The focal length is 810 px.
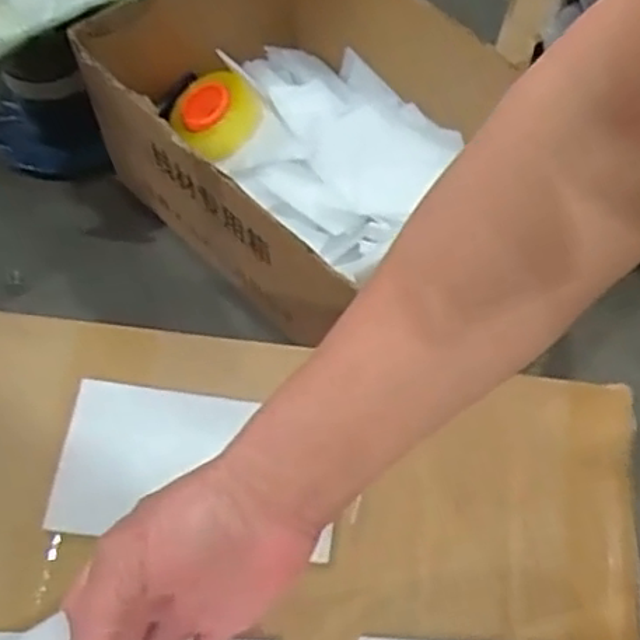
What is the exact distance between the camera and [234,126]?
1.171m

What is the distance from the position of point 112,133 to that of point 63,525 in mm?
811

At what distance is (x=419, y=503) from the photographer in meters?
0.420

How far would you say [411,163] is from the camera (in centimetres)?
110.6

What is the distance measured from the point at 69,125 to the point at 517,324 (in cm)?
106.3

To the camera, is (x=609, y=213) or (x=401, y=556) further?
(x=401, y=556)

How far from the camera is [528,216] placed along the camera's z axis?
26.9 cm

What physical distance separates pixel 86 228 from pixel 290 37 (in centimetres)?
44.5

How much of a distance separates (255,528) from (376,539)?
12.8cm

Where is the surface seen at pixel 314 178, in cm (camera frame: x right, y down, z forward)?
(-0.6, -19.1, 110.3)

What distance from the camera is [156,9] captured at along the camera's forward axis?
44.06 inches

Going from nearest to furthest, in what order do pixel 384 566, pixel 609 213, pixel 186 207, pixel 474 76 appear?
pixel 609 213 < pixel 384 566 < pixel 186 207 < pixel 474 76

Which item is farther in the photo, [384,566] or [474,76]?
[474,76]

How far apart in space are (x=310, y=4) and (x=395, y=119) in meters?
0.269

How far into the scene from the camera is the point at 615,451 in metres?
0.433

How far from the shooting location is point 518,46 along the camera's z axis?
1.193 m

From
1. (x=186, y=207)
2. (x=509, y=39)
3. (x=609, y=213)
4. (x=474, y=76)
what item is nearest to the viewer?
(x=609, y=213)

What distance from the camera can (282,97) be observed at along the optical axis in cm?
115.9

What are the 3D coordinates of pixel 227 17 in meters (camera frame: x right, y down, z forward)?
(-0.133, -0.443, 1.208)

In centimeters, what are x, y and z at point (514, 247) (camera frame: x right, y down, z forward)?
(6.6, -2.5, 27.2)

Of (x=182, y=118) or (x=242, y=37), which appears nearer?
(x=182, y=118)

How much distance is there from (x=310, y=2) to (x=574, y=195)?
1.098 m

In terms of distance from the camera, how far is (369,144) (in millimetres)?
1113
